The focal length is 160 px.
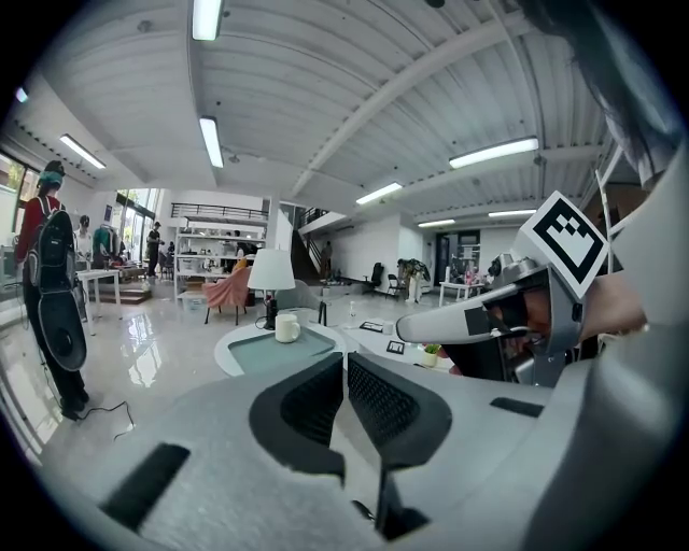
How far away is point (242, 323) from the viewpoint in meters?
2.200

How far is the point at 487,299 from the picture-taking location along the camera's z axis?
90 mm

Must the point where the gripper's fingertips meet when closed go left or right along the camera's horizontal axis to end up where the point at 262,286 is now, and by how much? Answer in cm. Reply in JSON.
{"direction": "left", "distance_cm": 34.3}

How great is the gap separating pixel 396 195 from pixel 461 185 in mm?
1517

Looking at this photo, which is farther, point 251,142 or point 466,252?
point 466,252

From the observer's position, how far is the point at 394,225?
5.058 meters

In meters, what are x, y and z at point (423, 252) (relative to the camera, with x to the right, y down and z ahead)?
(2.898, -0.840, 5.648)

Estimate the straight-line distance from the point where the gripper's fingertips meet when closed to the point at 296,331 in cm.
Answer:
53.3

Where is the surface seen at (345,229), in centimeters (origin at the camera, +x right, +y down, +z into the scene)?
(-0.8, -178.2, 624.9)

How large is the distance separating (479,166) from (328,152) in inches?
103.95

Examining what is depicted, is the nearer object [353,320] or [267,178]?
[353,320]

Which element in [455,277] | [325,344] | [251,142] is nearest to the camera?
[325,344]

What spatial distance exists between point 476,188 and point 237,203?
6.846 metres

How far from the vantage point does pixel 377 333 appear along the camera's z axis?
132.9 cm

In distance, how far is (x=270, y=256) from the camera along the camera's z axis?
642 millimetres

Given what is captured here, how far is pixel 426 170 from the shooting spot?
2.650 metres

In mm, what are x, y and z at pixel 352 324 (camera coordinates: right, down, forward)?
(64, 434, 1387)

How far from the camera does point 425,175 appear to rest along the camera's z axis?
9.344 feet

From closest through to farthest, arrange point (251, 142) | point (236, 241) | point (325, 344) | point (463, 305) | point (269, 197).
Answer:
point (463, 305) → point (325, 344) → point (251, 142) → point (236, 241) → point (269, 197)

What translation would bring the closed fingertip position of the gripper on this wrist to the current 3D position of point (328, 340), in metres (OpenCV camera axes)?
(-0.073, 0.207, 0.505)

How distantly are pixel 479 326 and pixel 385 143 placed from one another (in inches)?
116.38

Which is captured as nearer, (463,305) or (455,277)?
(463,305)

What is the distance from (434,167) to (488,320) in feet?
11.587

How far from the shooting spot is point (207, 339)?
1.560 metres

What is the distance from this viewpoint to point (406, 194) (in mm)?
3474

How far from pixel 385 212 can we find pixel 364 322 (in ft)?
14.997

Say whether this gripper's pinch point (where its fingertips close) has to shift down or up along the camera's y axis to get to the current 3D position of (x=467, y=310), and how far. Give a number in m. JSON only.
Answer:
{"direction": "up", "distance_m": 0.029}
